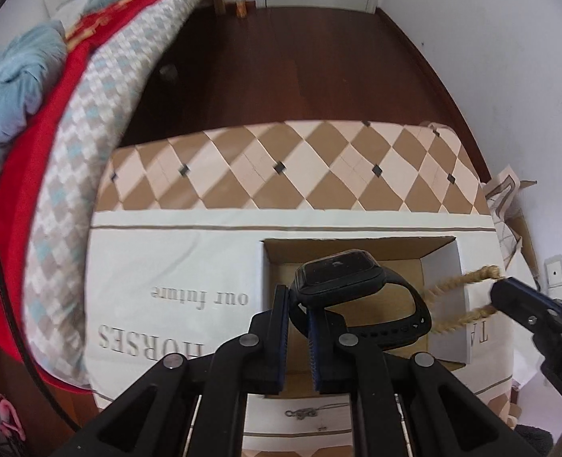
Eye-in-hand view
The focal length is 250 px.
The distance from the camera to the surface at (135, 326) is twenty-three centimetres.
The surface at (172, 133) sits eighty-seven centimetres from the camera.
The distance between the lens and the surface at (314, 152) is twenty-nine centimetres.
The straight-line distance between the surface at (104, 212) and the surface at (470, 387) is fifty-three centimetres.
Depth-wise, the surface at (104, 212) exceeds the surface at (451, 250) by eight centimetres.
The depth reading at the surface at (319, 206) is twenty-seven centimetres.
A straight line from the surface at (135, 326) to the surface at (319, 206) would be twenty-five centimetres long.
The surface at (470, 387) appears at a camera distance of nineteen centimetres.
